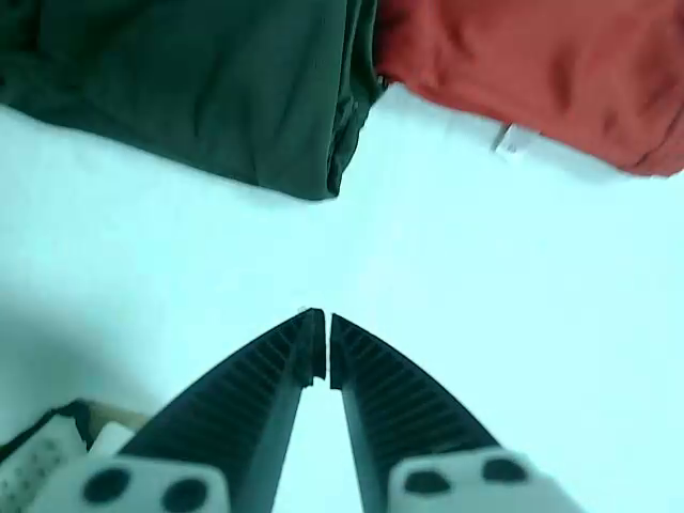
Input: Along the viewing direction, how far away is point (37, 204) (mm)? A rough figure will do.
Output: 217 millimeters.
Input: Tell me if point (24, 372) is beyond 300 millimeters from the camera. (Y/N)
Output: N.
Input: Can you tell how far point (508, 478) is from the camera (mm)? A rough figure will do.
Output: 76 millimeters.
